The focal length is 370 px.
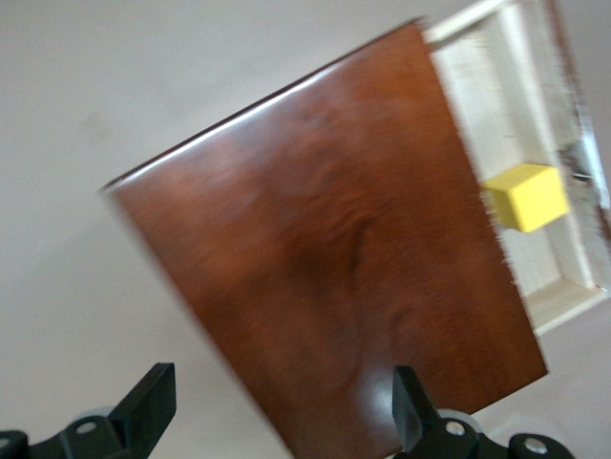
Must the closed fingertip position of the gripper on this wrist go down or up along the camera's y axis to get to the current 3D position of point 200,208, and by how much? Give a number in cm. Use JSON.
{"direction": "up", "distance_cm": 8.0}

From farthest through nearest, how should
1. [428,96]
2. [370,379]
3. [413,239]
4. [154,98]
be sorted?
[154,98] > [370,379] > [413,239] > [428,96]

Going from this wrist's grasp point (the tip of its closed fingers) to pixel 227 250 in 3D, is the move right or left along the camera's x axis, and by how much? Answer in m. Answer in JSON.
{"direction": "left", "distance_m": 0.051}

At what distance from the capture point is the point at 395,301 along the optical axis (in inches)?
12.35

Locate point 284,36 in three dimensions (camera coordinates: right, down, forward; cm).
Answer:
(-2.8, -23.3, 43.7)

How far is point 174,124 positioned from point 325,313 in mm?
301

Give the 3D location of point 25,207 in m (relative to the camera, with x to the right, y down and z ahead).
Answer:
(-0.350, -0.032, 0.454)

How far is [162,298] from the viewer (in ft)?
1.66

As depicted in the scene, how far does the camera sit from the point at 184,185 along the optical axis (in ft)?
0.88

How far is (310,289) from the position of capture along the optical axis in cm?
30.1

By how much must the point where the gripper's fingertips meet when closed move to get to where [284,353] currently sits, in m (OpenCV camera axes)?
(-0.010, 0.039, 0.150)

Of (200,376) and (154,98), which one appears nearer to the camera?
(154,98)

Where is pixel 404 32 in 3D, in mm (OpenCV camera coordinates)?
(67, -141, 258)

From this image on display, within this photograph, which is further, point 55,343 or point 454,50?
point 55,343

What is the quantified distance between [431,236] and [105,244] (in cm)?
40.4

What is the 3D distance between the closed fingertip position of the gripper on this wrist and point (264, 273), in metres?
0.13

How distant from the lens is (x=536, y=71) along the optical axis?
1.030 ft

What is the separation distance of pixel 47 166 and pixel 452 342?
493mm

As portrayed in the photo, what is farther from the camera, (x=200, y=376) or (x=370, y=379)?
(x=200, y=376)

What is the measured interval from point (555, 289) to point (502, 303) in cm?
12.6

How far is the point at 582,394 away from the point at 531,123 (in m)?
0.56

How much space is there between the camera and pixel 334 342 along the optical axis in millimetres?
317

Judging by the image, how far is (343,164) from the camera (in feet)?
0.91

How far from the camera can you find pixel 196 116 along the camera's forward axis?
449mm

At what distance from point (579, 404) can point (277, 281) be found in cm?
66.6

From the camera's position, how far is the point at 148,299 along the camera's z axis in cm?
50.4

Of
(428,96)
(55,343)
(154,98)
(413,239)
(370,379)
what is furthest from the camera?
(55,343)
